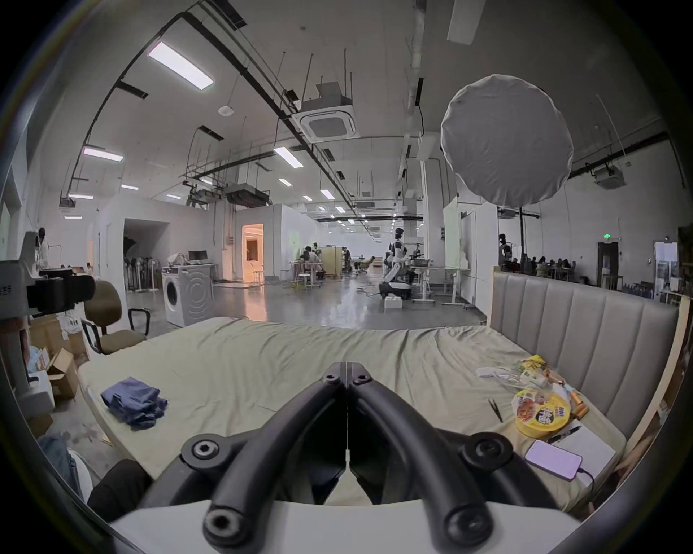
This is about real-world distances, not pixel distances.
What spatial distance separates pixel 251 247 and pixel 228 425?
8351 mm

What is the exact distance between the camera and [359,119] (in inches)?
199.80

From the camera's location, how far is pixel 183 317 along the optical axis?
2.133m

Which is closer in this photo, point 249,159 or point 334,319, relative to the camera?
point 334,319

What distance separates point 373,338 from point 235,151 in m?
8.466

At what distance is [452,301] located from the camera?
3.710 m

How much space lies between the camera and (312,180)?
7864 mm

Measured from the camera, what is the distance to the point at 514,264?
9.591 feet

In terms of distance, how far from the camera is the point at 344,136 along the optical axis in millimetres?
3341

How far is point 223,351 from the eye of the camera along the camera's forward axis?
2.701ft

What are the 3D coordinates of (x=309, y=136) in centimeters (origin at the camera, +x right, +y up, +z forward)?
(-70.9, 268.8, 329.6)

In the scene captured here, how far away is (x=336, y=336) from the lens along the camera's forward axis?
1100 millimetres

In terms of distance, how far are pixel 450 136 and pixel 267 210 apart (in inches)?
303.08

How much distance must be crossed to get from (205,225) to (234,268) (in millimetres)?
2221

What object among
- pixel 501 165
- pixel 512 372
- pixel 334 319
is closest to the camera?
pixel 512 372

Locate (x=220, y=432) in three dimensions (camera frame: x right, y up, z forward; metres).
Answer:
(-0.321, -0.396, 0.355)

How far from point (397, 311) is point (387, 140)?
601.2 cm

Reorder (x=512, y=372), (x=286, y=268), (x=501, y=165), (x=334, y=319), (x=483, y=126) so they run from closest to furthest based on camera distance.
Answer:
(x=512, y=372) → (x=483, y=126) → (x=501, y=165) → (x=334, y=319) → (x=286, y=268)

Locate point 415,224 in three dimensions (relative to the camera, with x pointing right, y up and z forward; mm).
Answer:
(2743, 2092, 7680)

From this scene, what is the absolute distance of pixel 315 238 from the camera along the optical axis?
8459mm

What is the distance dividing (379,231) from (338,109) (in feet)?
18.852

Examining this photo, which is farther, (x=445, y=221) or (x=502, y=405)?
(x=445, y=221)

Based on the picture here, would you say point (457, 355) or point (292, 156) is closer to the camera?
point (457, 355)
